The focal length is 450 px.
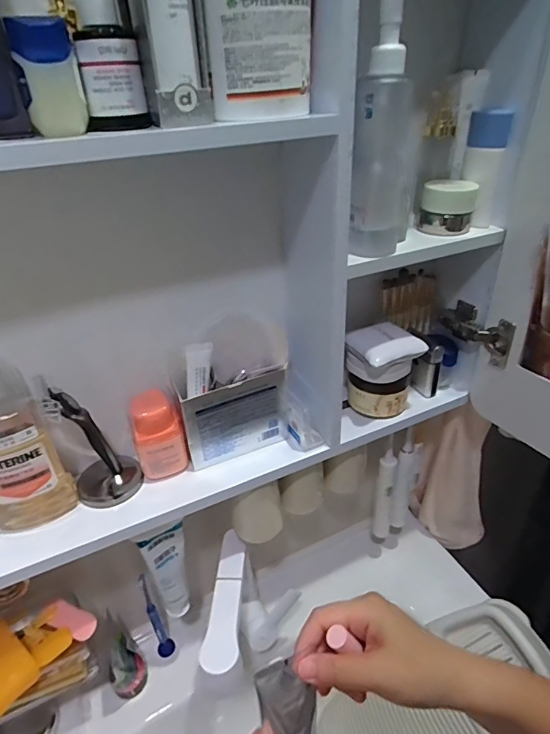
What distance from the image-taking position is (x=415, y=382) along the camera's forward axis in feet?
1.994

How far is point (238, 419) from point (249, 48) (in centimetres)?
33.2

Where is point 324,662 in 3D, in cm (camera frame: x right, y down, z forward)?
(3.6, 21.6, 32.8)

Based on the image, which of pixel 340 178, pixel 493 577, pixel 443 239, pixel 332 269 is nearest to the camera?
pixel 340 178

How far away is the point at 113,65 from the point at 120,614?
2.308ft

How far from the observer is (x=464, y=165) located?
0.497m

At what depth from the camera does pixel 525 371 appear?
512mm

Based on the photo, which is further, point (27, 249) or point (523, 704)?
point (27, 249)

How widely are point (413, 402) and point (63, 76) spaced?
0.508m

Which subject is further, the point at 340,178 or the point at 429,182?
the point at 429,182

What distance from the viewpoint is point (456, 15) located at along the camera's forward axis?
473mm

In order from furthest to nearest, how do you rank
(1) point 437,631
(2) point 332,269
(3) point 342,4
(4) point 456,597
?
1. (4) point 456,597
2. (1) point 437,631
3. (2) point 332,269
4. (3) point 342,4

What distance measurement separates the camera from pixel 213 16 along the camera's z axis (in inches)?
11.81

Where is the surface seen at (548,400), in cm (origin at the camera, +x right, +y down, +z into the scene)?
(30.3, 3.7, 49.8)

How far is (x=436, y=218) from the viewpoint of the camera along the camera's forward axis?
0.488 meters

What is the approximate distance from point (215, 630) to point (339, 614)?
206mm

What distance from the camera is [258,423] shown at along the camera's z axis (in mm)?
512

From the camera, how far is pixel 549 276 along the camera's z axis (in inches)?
17.55

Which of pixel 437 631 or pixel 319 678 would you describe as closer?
pixel 319 678

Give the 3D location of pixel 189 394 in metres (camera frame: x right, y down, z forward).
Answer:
(-0.088, 0.029, 0.466)

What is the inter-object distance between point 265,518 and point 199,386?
0.197 meters

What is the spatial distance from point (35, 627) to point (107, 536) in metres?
0.180

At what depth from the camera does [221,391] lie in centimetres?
47.2
